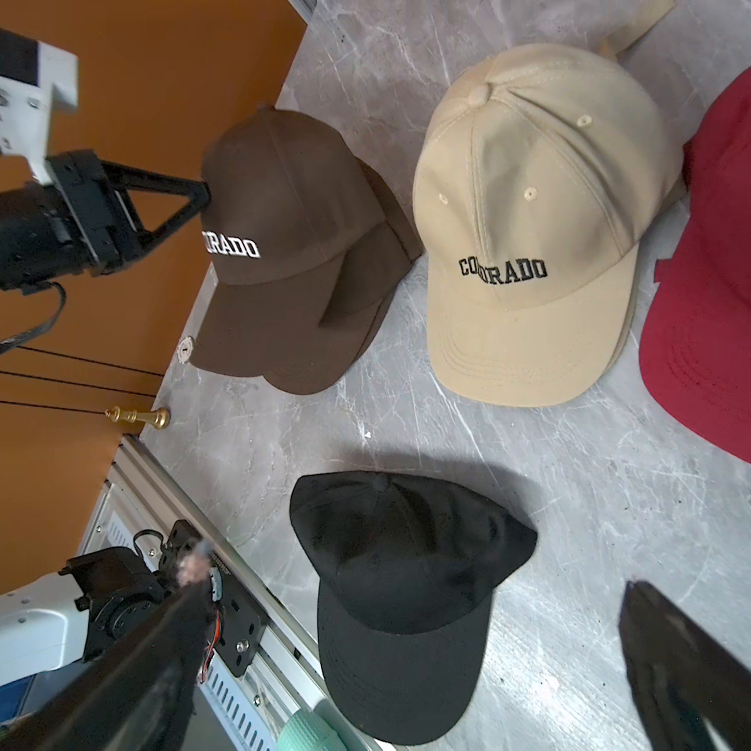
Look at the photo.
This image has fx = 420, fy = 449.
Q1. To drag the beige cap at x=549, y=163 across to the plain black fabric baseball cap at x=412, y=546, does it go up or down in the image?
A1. Down.

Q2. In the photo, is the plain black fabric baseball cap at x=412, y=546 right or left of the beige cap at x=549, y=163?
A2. Left.

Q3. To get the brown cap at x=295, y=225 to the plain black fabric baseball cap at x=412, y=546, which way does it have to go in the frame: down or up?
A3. Down.

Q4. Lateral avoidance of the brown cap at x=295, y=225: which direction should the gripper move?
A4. Right.

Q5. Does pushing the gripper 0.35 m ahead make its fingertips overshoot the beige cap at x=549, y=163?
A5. Yes.

